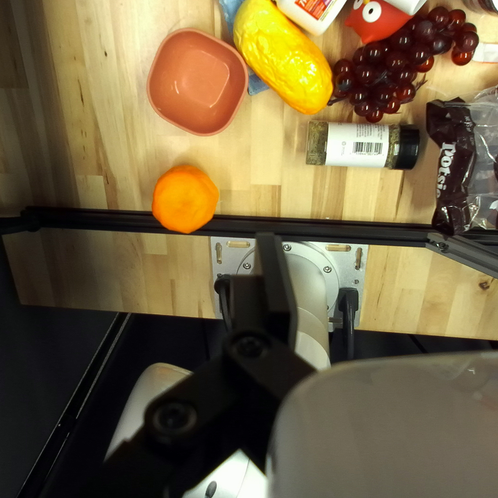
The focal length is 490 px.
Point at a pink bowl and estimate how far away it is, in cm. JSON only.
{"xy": [198, 78], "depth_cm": 49.7}
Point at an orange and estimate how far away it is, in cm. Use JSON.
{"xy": [186, 191], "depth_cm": 51.7}
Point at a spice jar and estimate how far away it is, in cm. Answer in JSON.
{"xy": [346, 144], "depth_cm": 47.3}
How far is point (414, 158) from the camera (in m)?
0.475
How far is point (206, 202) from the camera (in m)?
0.528
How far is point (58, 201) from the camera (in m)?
0.613
